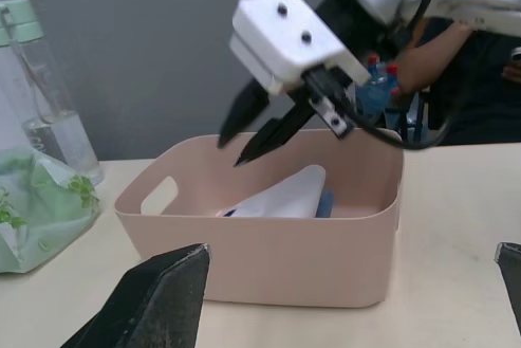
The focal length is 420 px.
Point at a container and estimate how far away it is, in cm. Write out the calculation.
Pixel: (17, 52)
Opposite edges: (10, 106), (63, 83)
Apparent span = sqrt((63 - 10)**2 + (106 - 83)**2) = 58 px
Real span ~ 7.4 cm
Distance from the camera = focal length * real span / apparent span = 420 * 7.4 / 58 = 53.6 cm
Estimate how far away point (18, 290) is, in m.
0.428
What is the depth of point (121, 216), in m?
0.324
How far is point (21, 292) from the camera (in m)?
0.423
